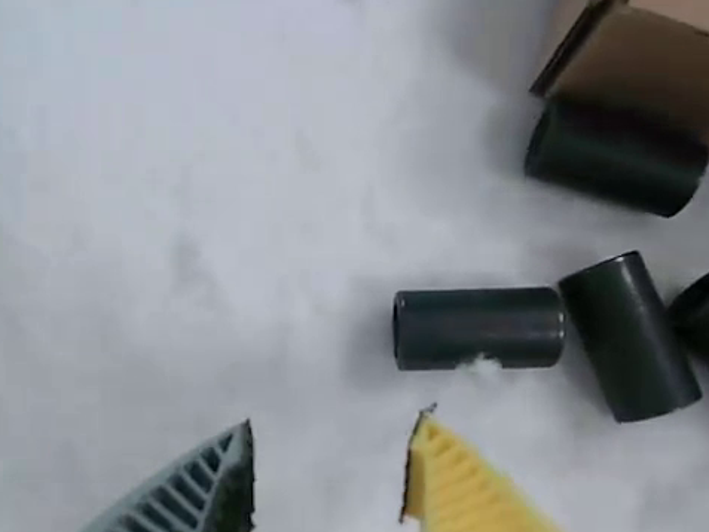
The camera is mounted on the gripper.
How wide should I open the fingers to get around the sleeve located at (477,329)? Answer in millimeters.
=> 15mm
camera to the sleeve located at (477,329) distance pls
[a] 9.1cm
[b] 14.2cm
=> [b]
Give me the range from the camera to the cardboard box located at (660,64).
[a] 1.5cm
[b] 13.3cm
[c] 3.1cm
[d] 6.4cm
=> [b]
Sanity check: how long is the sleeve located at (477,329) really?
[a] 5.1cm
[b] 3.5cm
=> [b]
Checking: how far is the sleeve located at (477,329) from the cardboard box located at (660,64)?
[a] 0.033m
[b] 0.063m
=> [b]
